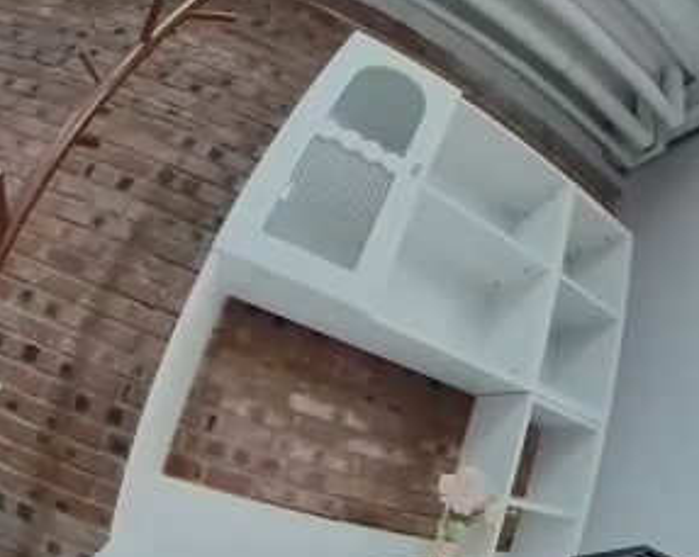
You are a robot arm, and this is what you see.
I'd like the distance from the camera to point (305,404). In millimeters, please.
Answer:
roughly 879 mm
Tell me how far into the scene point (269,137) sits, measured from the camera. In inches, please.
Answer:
roughly 42.6 in
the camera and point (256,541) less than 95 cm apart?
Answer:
yes
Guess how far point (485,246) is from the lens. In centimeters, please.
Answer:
roughly 86.9 cm
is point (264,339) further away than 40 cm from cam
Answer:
yes
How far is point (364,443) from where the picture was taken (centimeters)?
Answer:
roughly 88.1 cm
